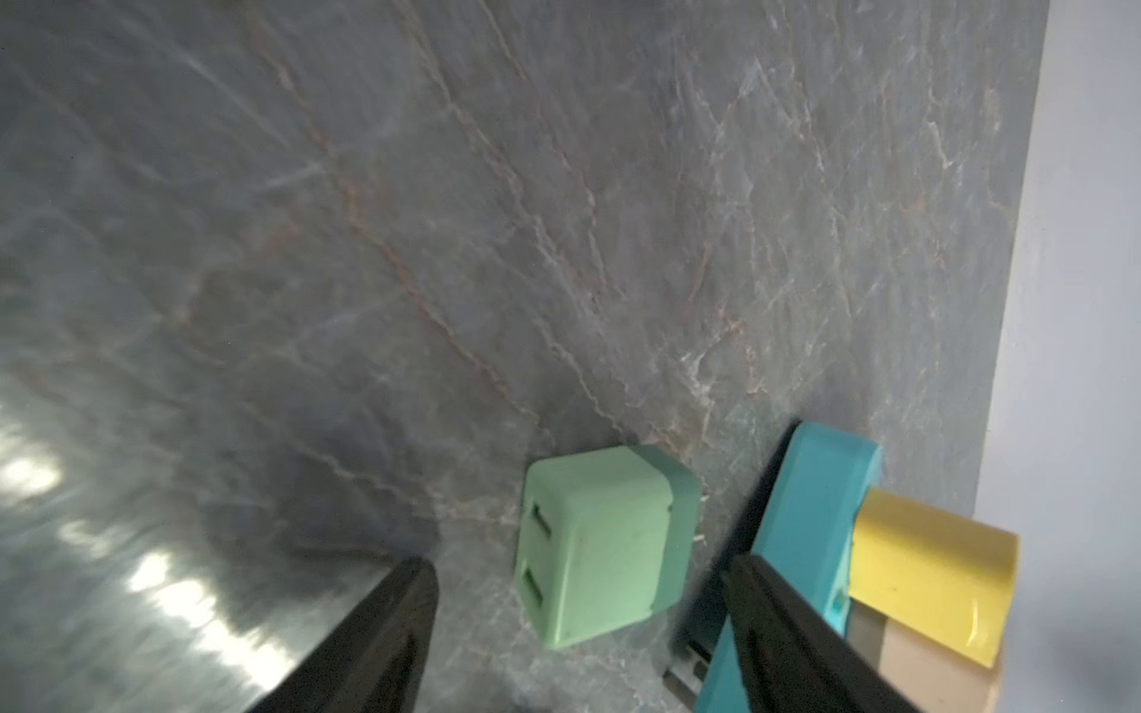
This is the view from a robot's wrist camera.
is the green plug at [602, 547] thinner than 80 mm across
Yep
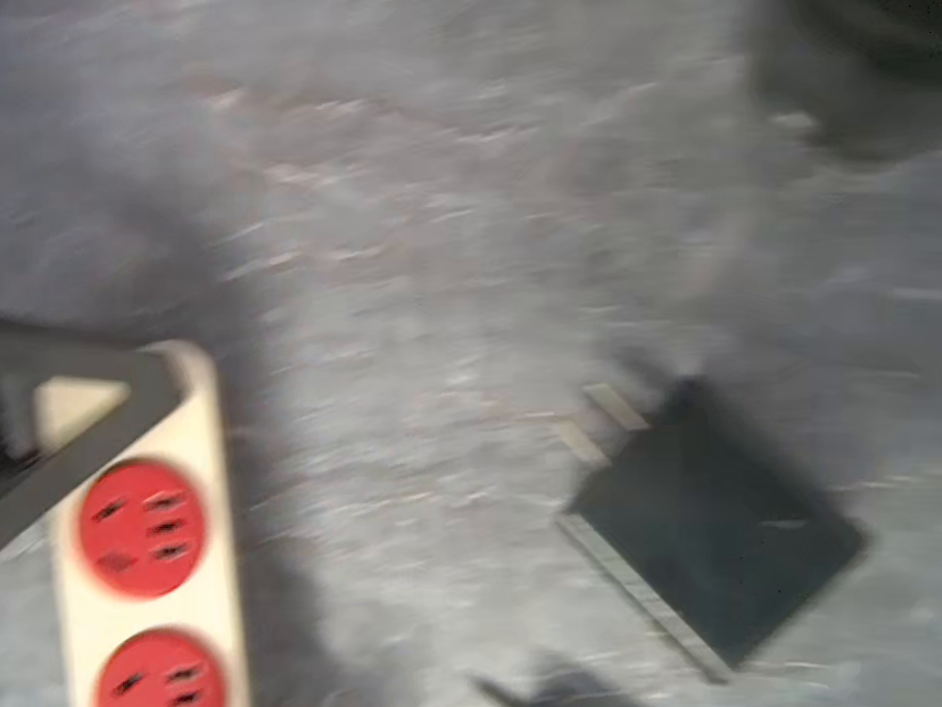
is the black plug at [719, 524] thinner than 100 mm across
Yep
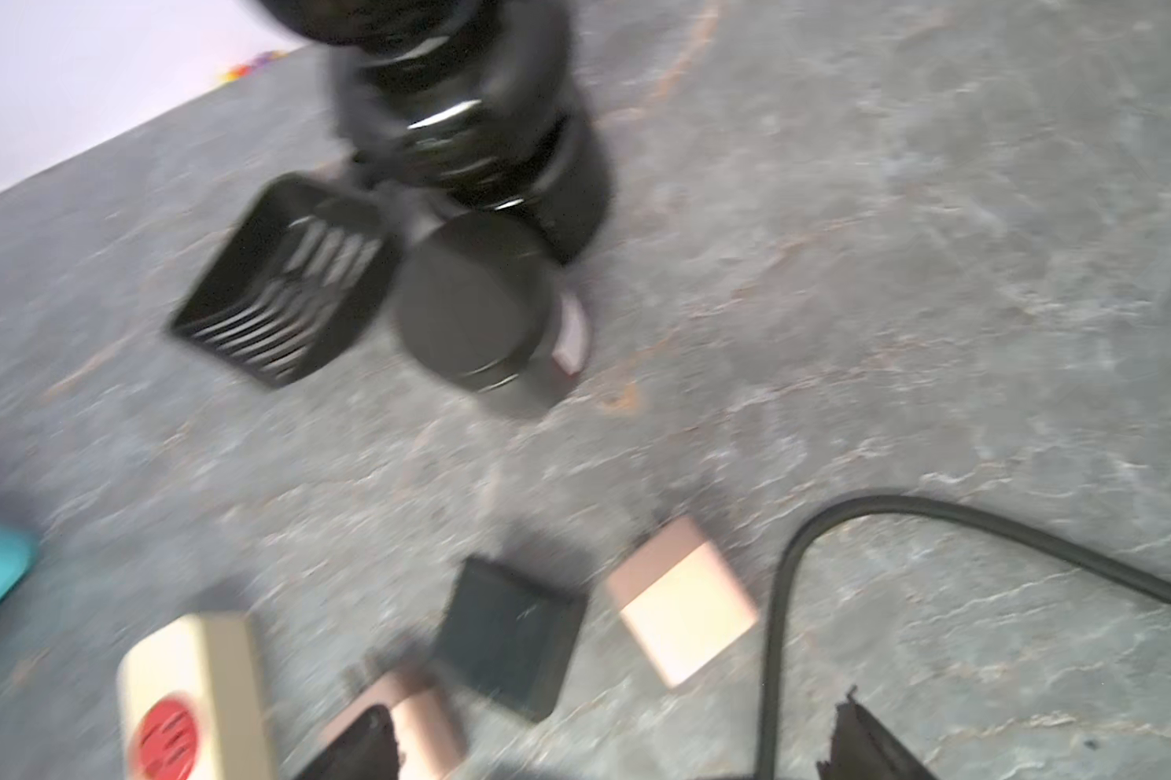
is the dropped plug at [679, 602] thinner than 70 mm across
Yep
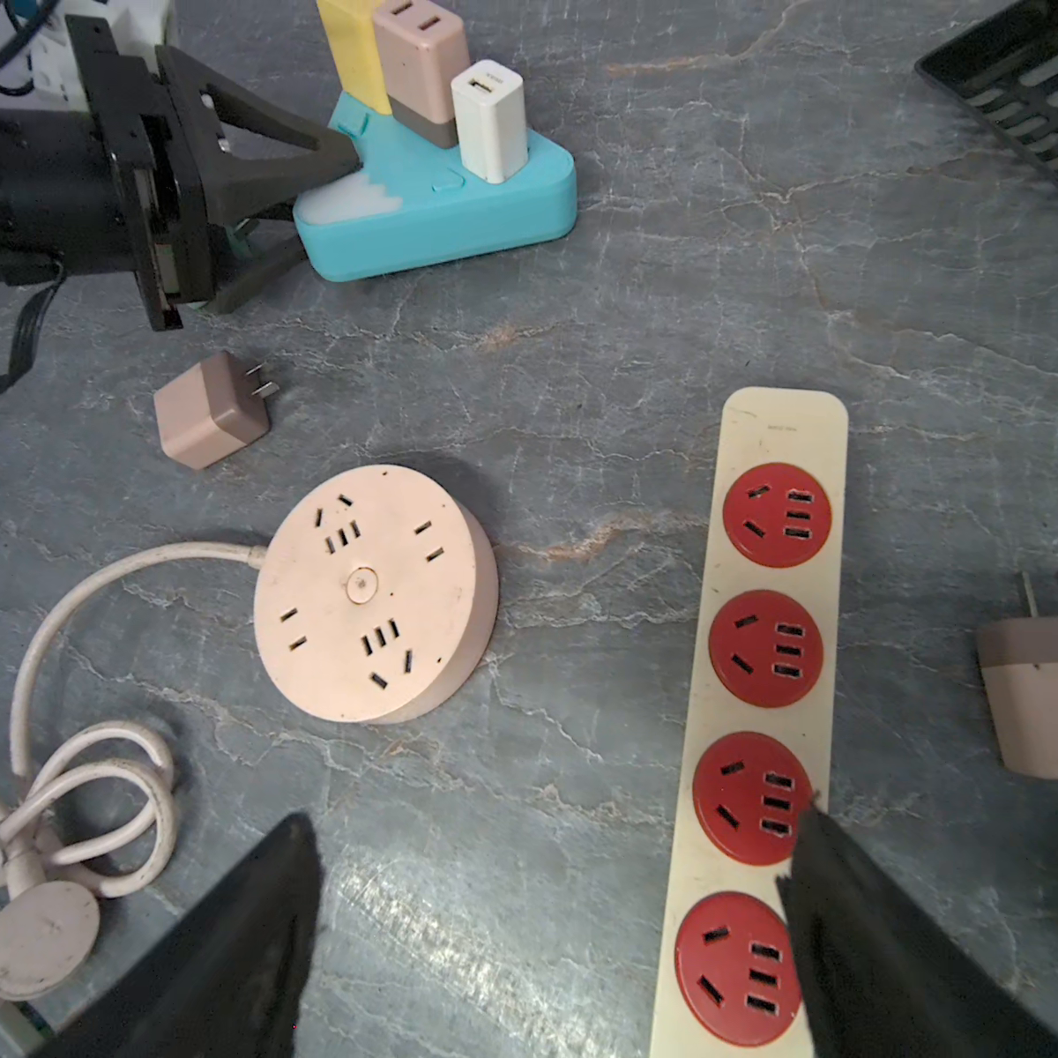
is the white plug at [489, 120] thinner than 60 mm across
Yep
